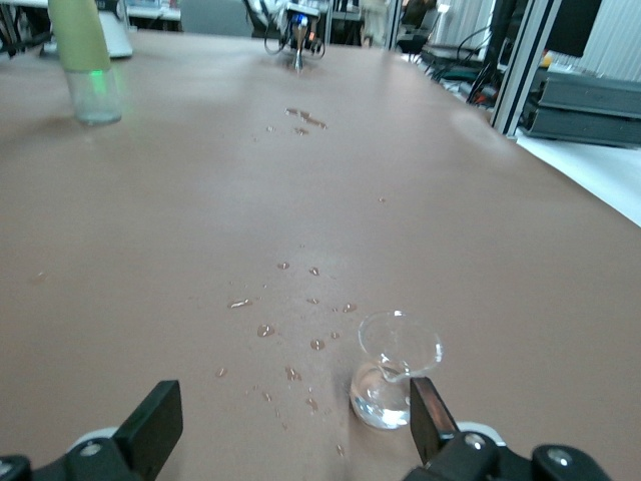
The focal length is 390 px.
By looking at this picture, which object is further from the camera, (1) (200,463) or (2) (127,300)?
(2) (127,300)

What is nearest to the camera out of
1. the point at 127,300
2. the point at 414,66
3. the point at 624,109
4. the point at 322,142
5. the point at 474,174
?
the point at 127,300

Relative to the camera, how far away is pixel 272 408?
25.3 centimetres

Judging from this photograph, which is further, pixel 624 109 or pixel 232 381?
pixel 624 109

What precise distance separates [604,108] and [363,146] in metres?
0.55

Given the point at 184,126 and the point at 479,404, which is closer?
the point at 479,404

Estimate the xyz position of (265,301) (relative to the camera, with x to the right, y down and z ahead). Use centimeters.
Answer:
(-4.9, 5.1, 33.6)

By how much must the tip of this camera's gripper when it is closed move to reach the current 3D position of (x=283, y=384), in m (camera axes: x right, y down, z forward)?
(-0.016, 0.039, 0.105)

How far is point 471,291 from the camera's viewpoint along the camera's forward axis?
0.37 metres

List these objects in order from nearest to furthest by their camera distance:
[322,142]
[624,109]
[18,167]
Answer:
[18,167] < [322,142] < [624,109]

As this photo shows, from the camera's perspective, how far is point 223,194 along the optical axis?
19.20 inches

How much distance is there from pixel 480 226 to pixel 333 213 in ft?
0.59

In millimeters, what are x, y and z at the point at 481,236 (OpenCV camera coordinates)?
(186, -6, 454)

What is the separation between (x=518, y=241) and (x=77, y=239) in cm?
48.0

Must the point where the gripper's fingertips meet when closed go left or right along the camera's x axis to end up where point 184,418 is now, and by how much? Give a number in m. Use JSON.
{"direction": "left", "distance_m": 0.076}

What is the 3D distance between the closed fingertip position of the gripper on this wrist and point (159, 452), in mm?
57

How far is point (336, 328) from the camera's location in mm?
317

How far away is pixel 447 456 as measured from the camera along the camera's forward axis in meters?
0.10

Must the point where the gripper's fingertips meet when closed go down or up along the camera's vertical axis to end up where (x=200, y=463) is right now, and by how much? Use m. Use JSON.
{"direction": "down", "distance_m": 0.067}

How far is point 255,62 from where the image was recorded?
124.9 centimetres

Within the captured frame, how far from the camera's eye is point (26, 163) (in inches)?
20.18

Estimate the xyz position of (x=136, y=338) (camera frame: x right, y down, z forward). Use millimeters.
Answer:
(-140, 72, 290)

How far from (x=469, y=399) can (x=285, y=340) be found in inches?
5.48

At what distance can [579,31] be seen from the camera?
97.6cm

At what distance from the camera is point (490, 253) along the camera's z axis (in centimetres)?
42.7

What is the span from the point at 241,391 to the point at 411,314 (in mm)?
157

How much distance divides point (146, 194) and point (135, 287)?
0.570 ft
